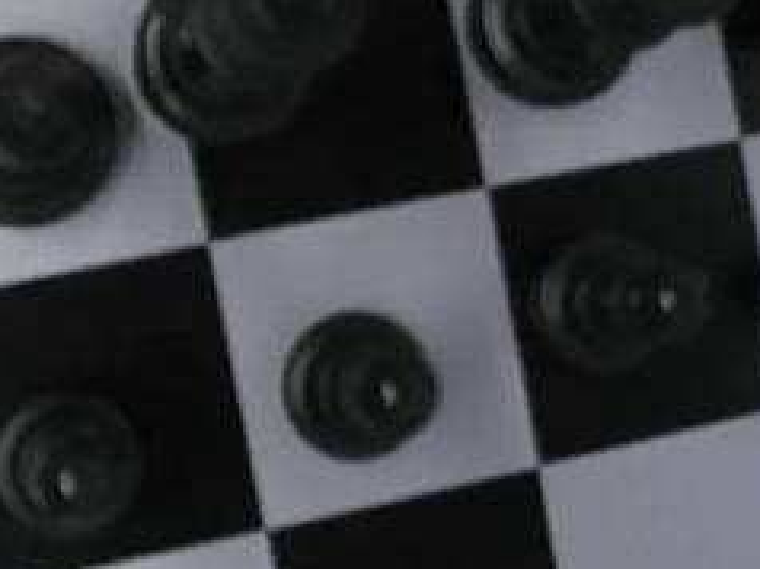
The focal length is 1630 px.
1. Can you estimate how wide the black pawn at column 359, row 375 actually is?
about 15 millimetres
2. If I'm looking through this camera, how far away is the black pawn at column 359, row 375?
about 167 millimetres
